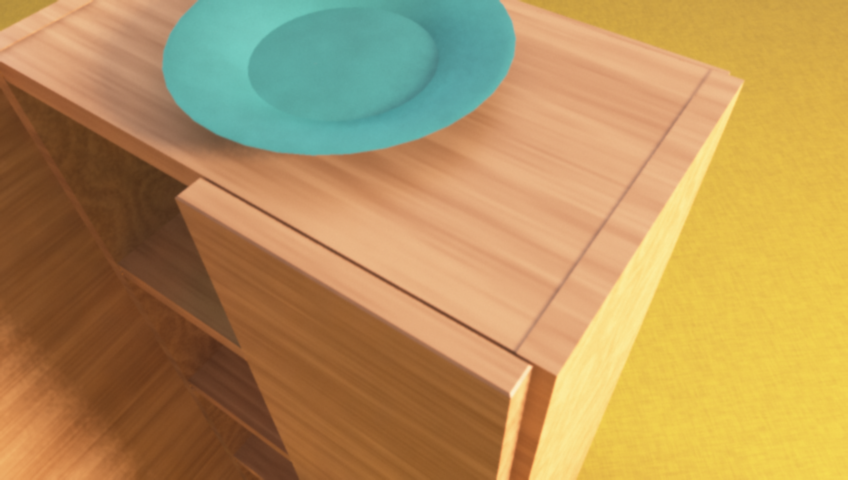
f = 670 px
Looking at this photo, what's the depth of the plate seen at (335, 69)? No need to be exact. 0.32 m
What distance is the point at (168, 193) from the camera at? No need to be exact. 0.48 m
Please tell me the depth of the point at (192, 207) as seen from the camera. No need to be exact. 0.27 m
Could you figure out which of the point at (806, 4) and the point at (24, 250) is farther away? The point at (806, 4)
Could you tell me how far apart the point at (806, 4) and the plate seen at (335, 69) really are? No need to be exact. 1.68 m
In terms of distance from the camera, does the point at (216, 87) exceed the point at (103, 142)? Nope
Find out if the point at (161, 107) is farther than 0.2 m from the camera Yep
